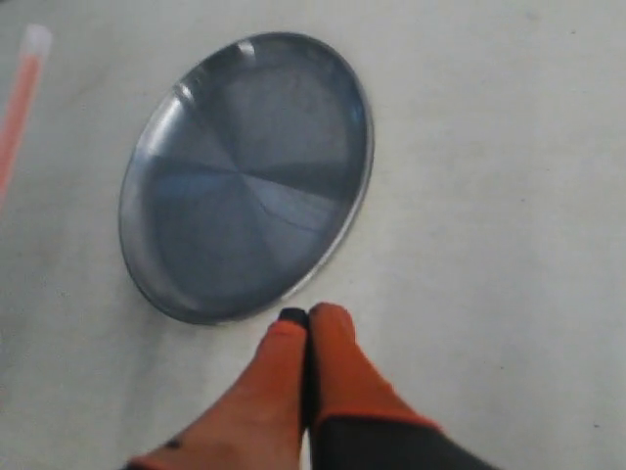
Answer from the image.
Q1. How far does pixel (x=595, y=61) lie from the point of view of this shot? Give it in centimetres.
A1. 31.1 centimetres.

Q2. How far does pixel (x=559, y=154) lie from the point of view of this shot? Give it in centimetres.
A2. 30.2 centimetres.

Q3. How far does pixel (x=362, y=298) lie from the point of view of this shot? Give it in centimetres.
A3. 33.4 centimetres.

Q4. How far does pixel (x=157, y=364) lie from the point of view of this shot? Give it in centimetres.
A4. 40.8 centimetres.

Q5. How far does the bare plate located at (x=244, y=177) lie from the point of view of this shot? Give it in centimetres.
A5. 42.9 centimetres.

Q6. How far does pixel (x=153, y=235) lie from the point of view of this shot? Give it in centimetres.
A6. 45.8 centimetres.

